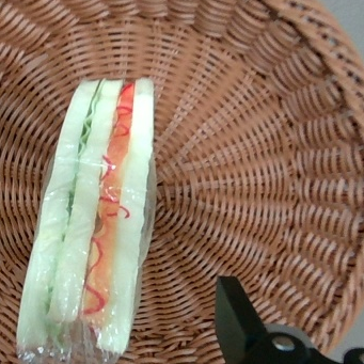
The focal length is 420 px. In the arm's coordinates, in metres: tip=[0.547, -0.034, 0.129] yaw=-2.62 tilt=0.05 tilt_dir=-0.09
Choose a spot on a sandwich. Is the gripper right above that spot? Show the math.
Sandwich: pixel (87, 322)
Spot straight below the gripper: (101, 264)
Offset right in the image ≈ -0.004 m
Offset up in the image ≈ -0.019 m
Image right, in the arm's axes = (cos(yaw), sin(yaw)) = (cos(-2.62), sin(-2.62)) = (-0.867, -0.498)
Image up, in the arm's axes = (-sin(yaw), cos(yaw)) = (0.498, -0.867)
Move = offset right × image right + offset up × image up = -0.004 × (-0.867, -0.498) + (-0.019) × (0.498, -0.867) = (-0.006, 0.018) m
Target = tip + move = (0.547, -0.034) + (-0.006, 0.018) = (0.541, -0.016) m
Distance to move = √((-0.006)² + 0.018²) = 0.019 m
Lined up (within 0.02 m)? 0.019 < 0.02, so yes
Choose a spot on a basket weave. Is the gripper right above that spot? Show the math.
Basket weave: pixel (265, 102)
Spot straight below the gripper: (101, 264)
Offset right in the image ≈ 0.097 m
Offset up in the image ≈ 0.068 m
Image right, in the arm's axes = (cos(yaw), sin(yaw)) = (cos(-2.62), sin(-2.62)) = (-0.867, -0.498)
Image up, in the arm's axes = (-sin(yaw), cos(yaw)) = (0.498, -0.867)
Move = offset right × image right + offset up × image up = 0.097 × (-0.867, -0.498) + 0.068 × (0.498, -0.867) = (-0.050, -0.107) m
Target = tip + move = (0.547, -0.034) + (-0.050, -0.107) = (0.497, -0.141) m
Distance to move = √((-0.050)² + (-0.107)²) = 0.118 m
Lined up (within 0.02 m)? 0.118 ≥ 0.02, so no
